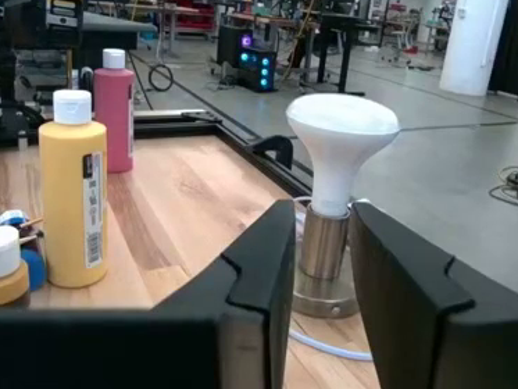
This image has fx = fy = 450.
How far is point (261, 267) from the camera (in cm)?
7.1
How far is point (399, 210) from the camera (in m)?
2.717
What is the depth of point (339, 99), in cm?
38.1
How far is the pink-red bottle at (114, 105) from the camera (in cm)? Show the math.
Actual size ≈ 16.4 cm
Edge pixels: (114, 49), (114, 171)
Apparent size = 171 - 49 = 122 px
Depth = focal length · actual size / apparent size = 450 · 16.4 / 122 = 60.5 cm
